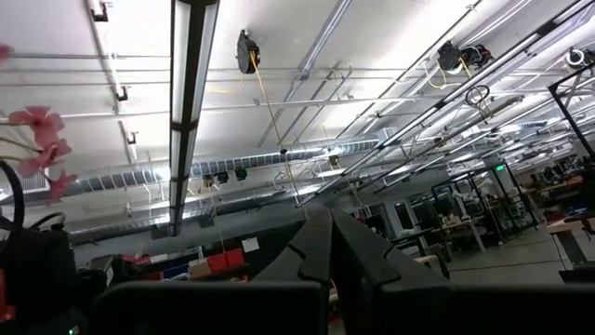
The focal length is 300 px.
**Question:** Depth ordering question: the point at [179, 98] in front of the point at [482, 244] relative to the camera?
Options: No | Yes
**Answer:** Yes

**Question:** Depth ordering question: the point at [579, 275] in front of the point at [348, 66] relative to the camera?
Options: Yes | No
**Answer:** Yes

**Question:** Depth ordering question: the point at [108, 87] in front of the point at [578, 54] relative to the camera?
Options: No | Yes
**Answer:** Yes

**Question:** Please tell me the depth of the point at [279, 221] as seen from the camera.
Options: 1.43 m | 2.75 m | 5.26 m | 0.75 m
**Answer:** 5.26 m

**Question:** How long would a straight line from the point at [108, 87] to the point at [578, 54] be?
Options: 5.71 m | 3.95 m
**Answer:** 5.71 m

